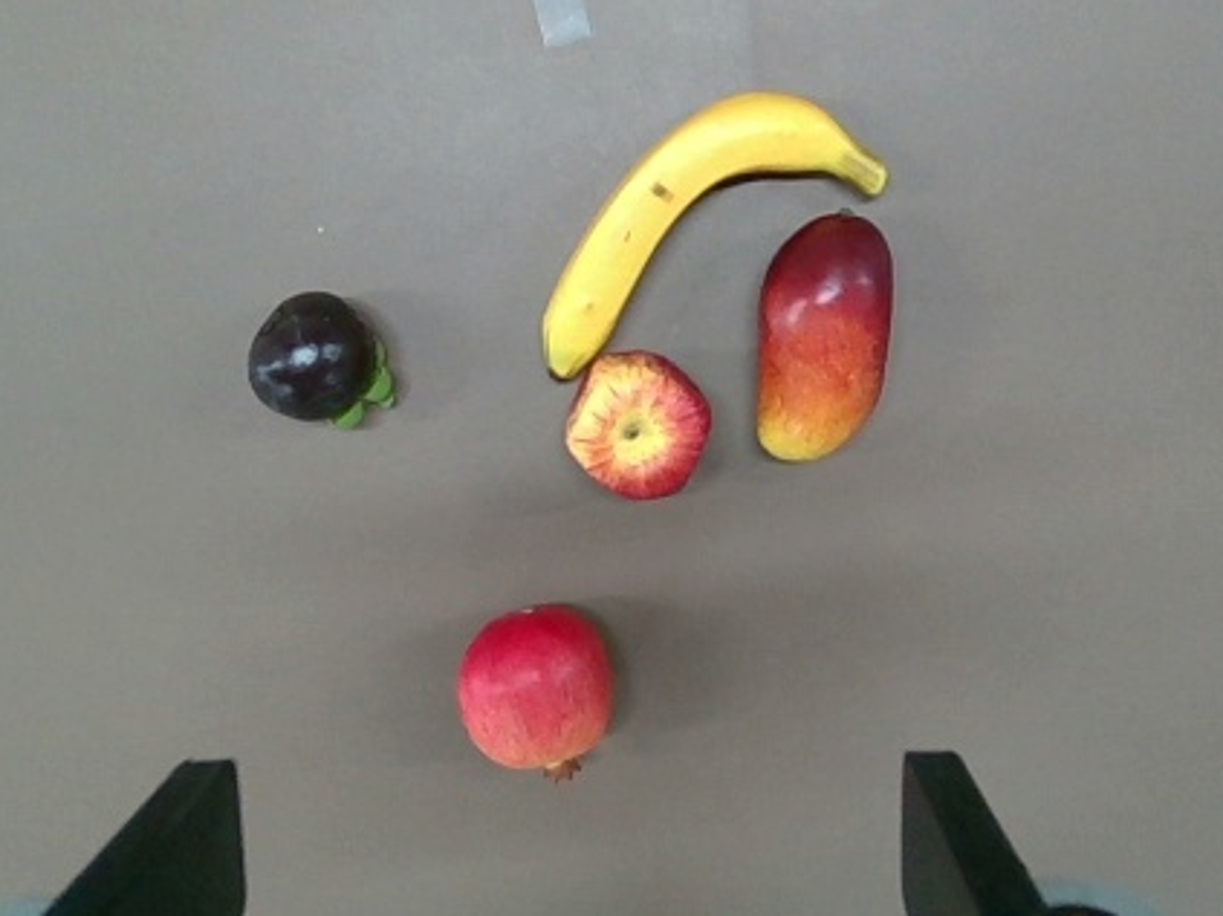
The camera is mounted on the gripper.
If the pomegranate stays put, which way does the banana go to reach it, right or left?
a) right
b) left
-> b)
Hey, can you tell me if the pomegranate is wider than 10 cm?
a) Yes
b) No
-> b)
Take the pomegranate as the reference point: in the frame, is the banana up or down from it?
a) up
b) down
-> a)
